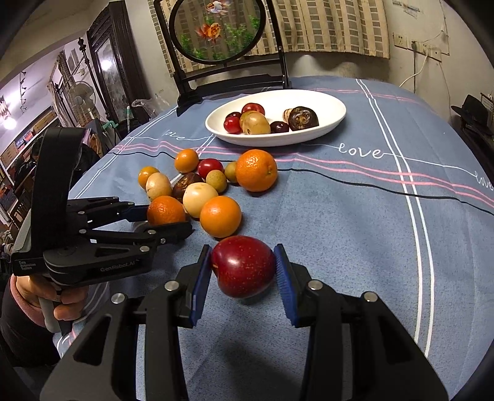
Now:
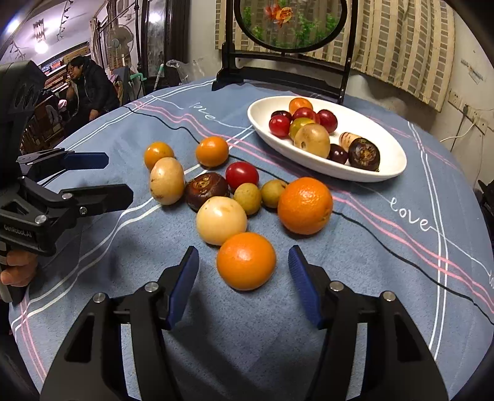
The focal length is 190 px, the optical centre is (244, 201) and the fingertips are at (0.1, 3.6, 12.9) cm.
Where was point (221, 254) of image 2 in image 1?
[201, 215]
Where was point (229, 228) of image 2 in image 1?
[203, 199]
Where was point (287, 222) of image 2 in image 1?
[245, 185]
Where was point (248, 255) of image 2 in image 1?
[218, 209]
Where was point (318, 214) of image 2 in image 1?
[261, 170]
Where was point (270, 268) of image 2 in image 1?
[237, 214]
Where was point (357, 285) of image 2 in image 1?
[313, 211]
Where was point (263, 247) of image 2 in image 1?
[228, 201]
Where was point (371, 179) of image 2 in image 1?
[313, 135]
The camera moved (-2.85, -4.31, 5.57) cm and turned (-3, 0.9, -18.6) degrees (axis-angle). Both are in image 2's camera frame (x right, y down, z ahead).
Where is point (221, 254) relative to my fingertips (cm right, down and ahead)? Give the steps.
Match in image 1: (201, 215)
Lens distortion: small
With the camera's turn undone = (201, 215) rotated by (3, -0.9, 18.6) degrees = (197, 190)
Disparity in y = 190 - 254 = -64 px
Pixels from centre = 190 - 201 = -11 px
Depth = (focal length * move down - pixels from centre * move ahead) / disparity = (190 * (-4.31) - (-11) * 5.57) / (-64) = (-818.9 - (-61.27)) / (-64) = -757.63 / (-64) = 11.8 cm
Right of the camera = (x - centre x) * depth / focal length = (221 - 244) * 11.8 / 190 = -1.4 cm
Down from the camera = (y - centre y) * depth / focal length = (254 - 201) * 11.8 / 190 = 3.3 cm
Offset = (right, down, depth) - fingertips = (-1.4, 3.3, 11.8) - (0.1, 3.6, 12.9) = (-1.5, -0.3, -1.1) cm
Between the fingers? yes
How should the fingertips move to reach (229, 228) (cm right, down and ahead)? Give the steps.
Match in image 1: (203, 199)
Lens distortion: small
With the camera's turn undone = (203, 199) rotated by (3, -0.9, 18.6) degrees = (204, 176)
Disparity in y = 176 - 228 = -52 px
Pixels from centre = 176 - 201 = -25 px
Depth = (focal length * move down - pixels from centre * move ahead) / disparity = (190 * (-4.31) - (-25) * 5.57) / (-52) = (-818.9 - (-139.25)) / (-52) = -679.65 / (-52) = 13.1 cm
Right of the camera = (x - centre x) * depth / focal length = (229 - 244) * 13.1 / 190 = -1.0 cm
Down from the camera = (y - centre y) * depth / focal length = (228 - 201) * 13.1 / 190 = 1.9 cm
Offset = (right, down, depth) - fingertips = (-1.0, 1.9, 13.1) - (0.1, 3.6, 12.9) = (-1.1, -1.7, 0.2) cm
Between the fingers? maybe
